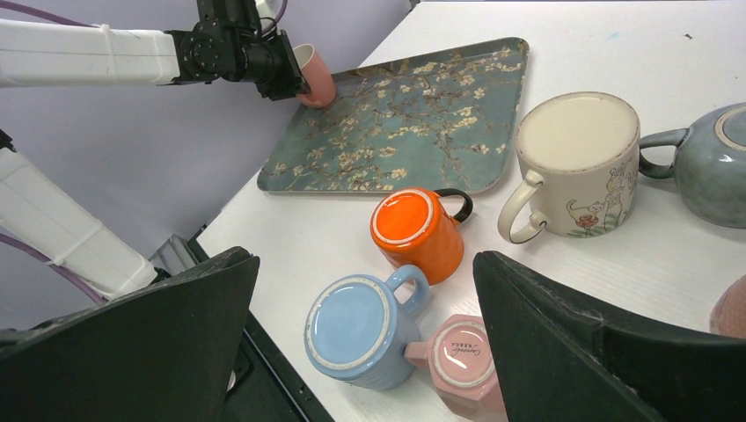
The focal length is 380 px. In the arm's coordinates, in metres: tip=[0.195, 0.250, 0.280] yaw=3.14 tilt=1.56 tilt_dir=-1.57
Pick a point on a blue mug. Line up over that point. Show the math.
Blue mug: pixel (361, 327)
Spot straight below the gripper: (473, 369)
Gap right in the picture ≈ -0.104 m
Gap up in the picture ≈ 0.059 m
Picture right, in the arm's axes = (cos(yaw), sin(yaw)) = (cos(3.14), sin(3.14)) = (-1.000, 0.002)
Picture up, in the arm's axes = (-sin(yaw), cos(yaw)) = (-0.002, -1.000)
Move = gap right × picture right + gap up × picture up = -0.104 × (-1.000, 0.002) + 0.059 × (-0.002, -1.000) = (0.104, -0.059) m
Target = tip + move = (0.195, 0.250) + (0.104, -0.059) = (0.299, 0.191) m
Length of the move = √(0.104² + (-0.059)²) = 0.120 m
Already lined up (within 0.02 m)? 0.120 ≥ 0.02, so no
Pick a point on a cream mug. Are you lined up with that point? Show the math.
Cream mug: pixel (579, 132)
Spot straight below the gripper: (473, 369)
Gap right in the picture ≈ 0.129 m
Gap up in the picture ≈ 0.186 m
Picture right, in the arm's axes = (cos(yaw), sin(yaw)) = (cos(3.14), sin(3.14)) = (-1.000, 0.002)
Picture up, in the arm's axes = (-sin(yaw), cos(yaw)) = (-0.002, -1.000)
Move = gap right × picture right + gap up × picture up = 0.129 × (-1.000, 0.002) + 0.186 × (-0.002, -1.000) = (-0.129, -0.186) m
Target = tip + move = (0.195, 0.250) + (-0.129, -0.186) = (0.066, 0.064) m
Length of the move = √((-0.129)² + (-0.186)²) = 0.226 m
Lined up (within 0.02 m)? 0.226 ≥ 0.02, so no
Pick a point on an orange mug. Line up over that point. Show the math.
Orange mug: pixel (415, 233)
Spot straight below the gripper: (473, 369)
Gap right in the picture ≈ -0.042 m
Gap up in the picture ≈ 0.147 m
Picture right, in the arm's axes = (cos(yaw), sin(yaw)) = (cos(3.14), sin(3.14)) = (-1.000, 0.002)
Picture up, in the arm's axes = (-sin(yaw), cos(yaw)) = (-0.002, -1.000)
Move = gap right × picture right + gap up × picture up = -0.042 × (-1.000, 0.002) + 0.147 × (-0.002, -1.000) = (0.042, -0.147) m
Target = tip + move = (0.195, 0.250) + (0.042, -0.147) = (0.237, 0.103) m
Length of the move = √(0.042² + (-0.147)²) = 0.153 m
Already lined up (within 0.02 m)? 0.153 ≥ 0.02, so no
